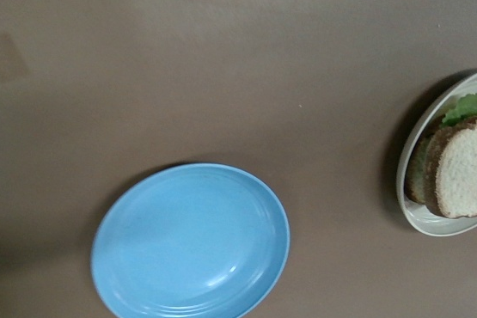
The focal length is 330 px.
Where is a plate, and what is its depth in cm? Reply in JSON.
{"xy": [191, 247], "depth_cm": 34.4}
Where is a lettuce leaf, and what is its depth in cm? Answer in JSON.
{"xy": [464, 110], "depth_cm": 33.9}
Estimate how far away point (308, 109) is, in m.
0.320
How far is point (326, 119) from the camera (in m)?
0.330
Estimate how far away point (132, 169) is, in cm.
30.1
